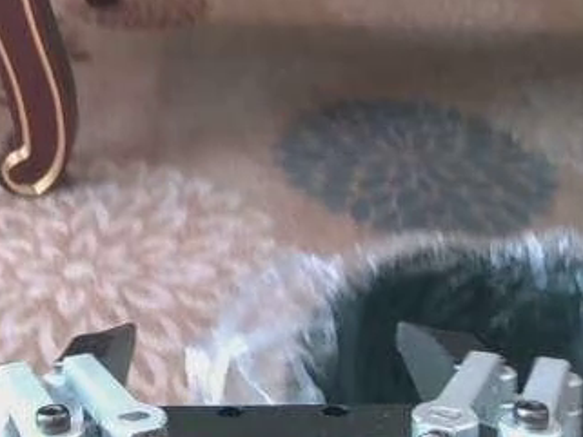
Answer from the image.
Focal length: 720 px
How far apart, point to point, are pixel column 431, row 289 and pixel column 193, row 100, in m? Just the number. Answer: 0.764
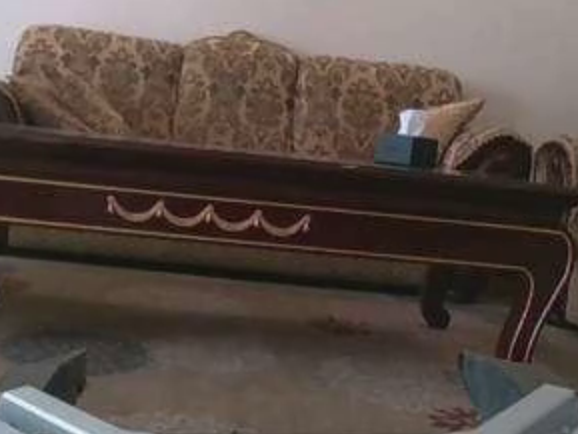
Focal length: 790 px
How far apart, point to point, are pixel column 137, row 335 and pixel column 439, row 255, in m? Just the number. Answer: 0.807
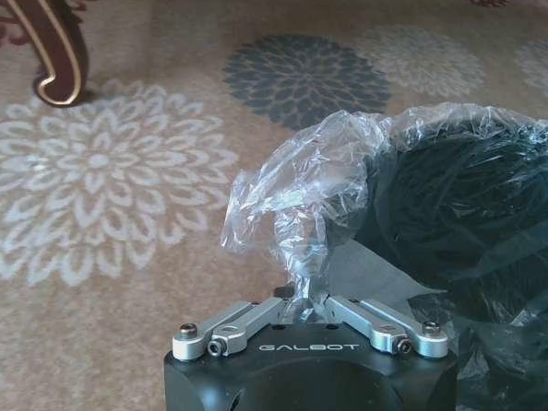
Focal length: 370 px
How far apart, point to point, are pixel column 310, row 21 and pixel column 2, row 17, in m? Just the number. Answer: 0.725
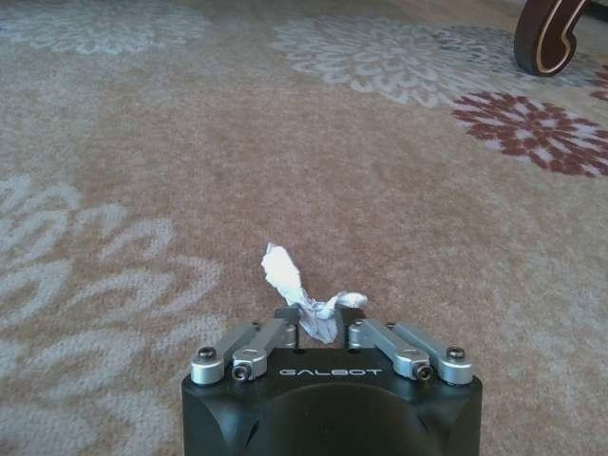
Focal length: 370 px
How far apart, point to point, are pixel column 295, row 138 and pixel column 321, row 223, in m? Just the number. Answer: 0.133
